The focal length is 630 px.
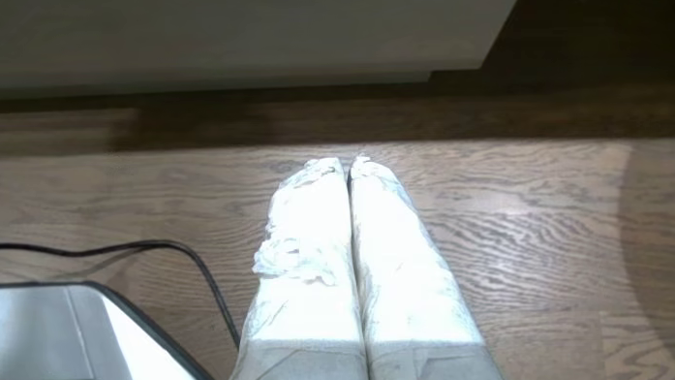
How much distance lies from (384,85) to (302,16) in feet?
0.85

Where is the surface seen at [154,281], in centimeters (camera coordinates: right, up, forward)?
(-25.1, -12.6, 82.9)

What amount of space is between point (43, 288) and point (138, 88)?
0.36m

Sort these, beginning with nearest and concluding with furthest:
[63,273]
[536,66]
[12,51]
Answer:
[12,51] → [63,273] → [536,66]

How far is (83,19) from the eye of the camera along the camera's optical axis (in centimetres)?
64.8

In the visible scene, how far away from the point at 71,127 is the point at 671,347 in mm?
874

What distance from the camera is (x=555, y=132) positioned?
0.89 meters

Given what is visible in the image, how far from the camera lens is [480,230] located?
33.60 inches

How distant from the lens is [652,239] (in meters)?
0.85

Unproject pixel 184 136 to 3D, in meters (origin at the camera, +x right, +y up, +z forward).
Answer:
(-0.222, 0.076, 0.884)

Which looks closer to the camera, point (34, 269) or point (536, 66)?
point (34, 269)

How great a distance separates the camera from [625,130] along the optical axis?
895 mm

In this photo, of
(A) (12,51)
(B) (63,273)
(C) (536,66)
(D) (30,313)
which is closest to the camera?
(D) (30,313)

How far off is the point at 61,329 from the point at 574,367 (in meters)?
0.62

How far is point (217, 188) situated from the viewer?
86.5cm

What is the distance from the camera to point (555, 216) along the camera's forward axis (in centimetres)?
86.0

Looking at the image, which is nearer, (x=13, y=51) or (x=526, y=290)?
(x=13, y=51)

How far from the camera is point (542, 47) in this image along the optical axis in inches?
36.45

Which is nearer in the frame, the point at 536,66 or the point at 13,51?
the point at 13,51

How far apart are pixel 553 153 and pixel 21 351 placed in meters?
0.71

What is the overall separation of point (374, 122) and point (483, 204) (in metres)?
0.19

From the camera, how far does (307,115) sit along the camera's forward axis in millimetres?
893

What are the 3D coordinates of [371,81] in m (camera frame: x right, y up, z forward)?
(0.044, 0.147, 0.867)
